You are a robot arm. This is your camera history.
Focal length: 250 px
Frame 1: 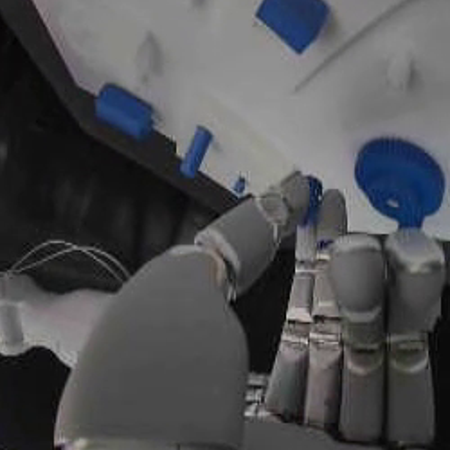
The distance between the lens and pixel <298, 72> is 0.112 m.
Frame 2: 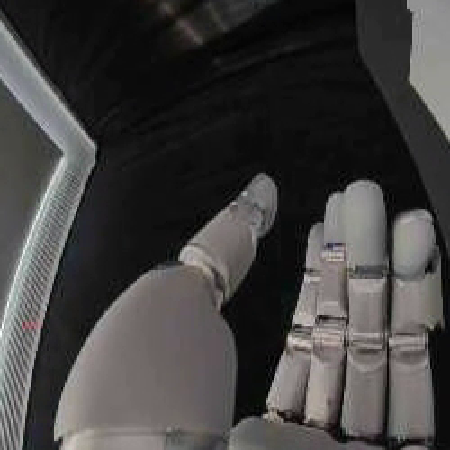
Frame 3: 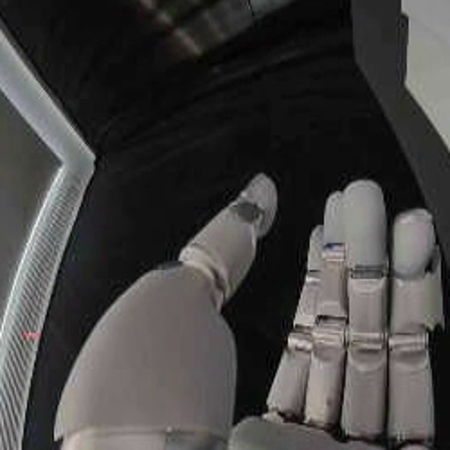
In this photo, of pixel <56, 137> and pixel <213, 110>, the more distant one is pixel <56, 137>.
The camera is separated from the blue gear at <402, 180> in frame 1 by 0.110 m.
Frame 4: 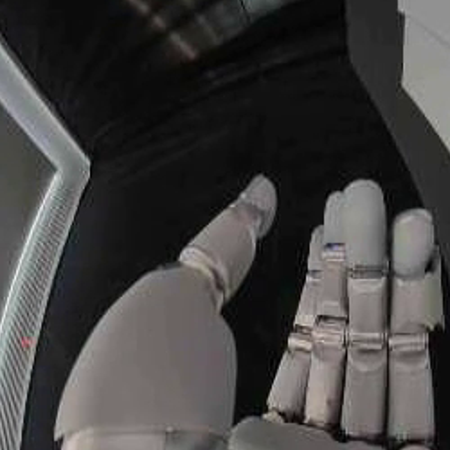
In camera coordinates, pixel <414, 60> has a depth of 0.271 m.
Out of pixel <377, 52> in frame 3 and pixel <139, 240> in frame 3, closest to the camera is pixel <377, 52> in frame 3.
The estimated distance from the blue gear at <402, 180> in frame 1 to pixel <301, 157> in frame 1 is 0.086 m.
